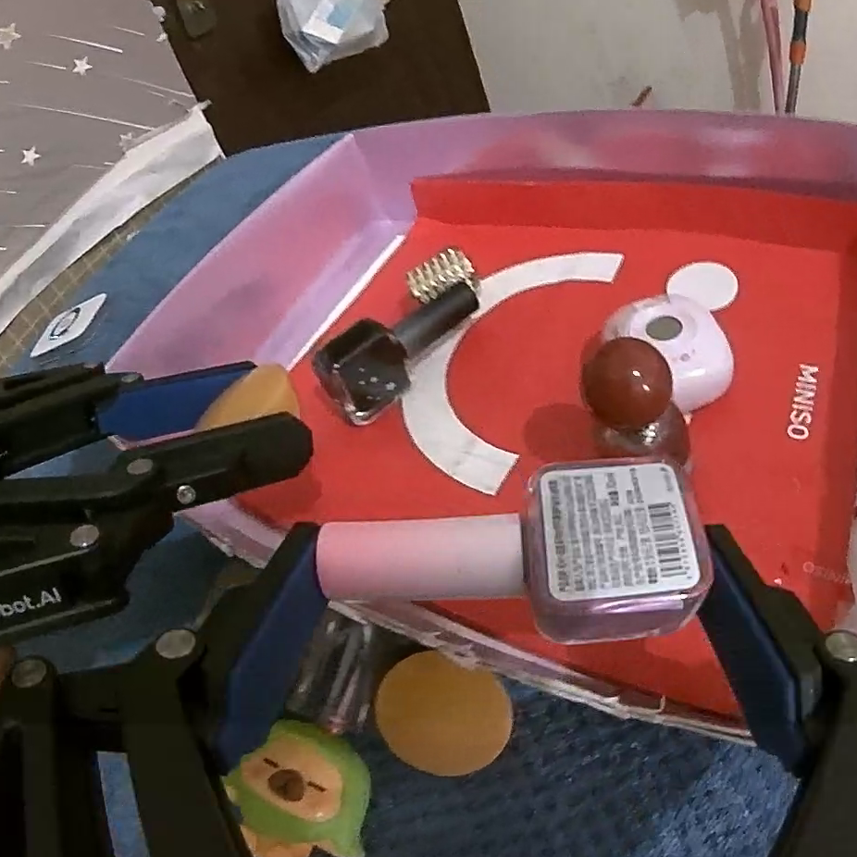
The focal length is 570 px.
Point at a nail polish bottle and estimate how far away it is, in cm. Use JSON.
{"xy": [360, 368], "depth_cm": 22.5}
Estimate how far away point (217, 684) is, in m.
0.064
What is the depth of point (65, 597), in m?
0.079
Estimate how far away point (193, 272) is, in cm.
24.0
